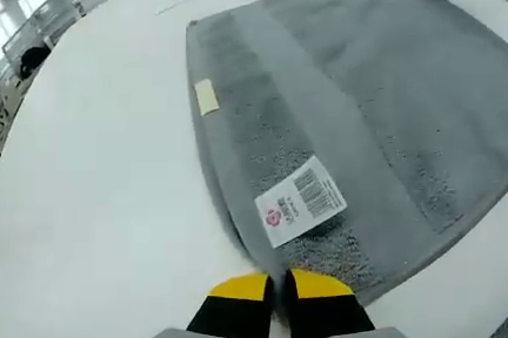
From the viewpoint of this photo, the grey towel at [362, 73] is 7 inches away.
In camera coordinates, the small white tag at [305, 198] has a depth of 5 inches.
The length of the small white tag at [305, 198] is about 2 inches.
